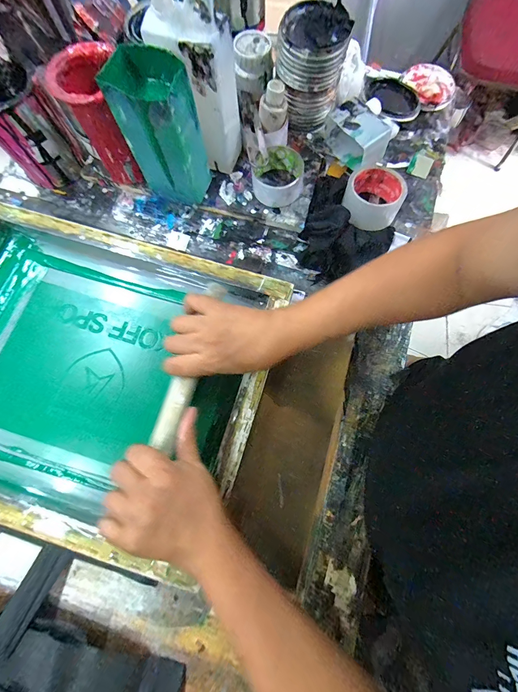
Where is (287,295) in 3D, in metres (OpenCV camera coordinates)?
(0.042, -0.074, 0.455)

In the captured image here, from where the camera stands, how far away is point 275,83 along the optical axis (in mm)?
464

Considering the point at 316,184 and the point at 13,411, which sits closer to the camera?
the point at 13,411

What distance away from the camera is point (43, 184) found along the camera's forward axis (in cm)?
54.8

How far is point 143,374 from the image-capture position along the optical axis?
0.479 metres

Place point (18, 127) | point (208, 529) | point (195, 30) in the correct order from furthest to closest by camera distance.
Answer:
point (18, 127), point (195, 30), point (208, 529)

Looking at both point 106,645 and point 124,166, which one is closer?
point 106,645

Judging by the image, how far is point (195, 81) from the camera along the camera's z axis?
1.303 ft

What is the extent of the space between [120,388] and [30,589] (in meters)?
0.252

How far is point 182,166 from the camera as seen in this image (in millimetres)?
449

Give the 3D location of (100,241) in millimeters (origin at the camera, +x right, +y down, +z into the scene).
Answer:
(-240, -159, 478)

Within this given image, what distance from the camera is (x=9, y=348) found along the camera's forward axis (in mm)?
488

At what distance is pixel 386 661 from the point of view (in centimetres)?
36.3

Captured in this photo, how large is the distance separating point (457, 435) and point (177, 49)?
579mm

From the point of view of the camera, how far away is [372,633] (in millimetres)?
376

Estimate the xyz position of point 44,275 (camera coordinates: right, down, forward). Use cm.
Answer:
(-34.3, -11.4, 51.0)

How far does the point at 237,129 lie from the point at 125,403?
0.458 metres

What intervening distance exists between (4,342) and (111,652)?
43.5 cm

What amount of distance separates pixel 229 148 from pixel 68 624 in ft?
2.226

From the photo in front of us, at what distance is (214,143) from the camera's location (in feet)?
1.585

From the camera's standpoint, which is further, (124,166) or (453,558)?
(124,166)

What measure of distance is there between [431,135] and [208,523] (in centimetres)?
73.1

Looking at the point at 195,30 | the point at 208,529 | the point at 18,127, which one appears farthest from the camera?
the point at 18,127
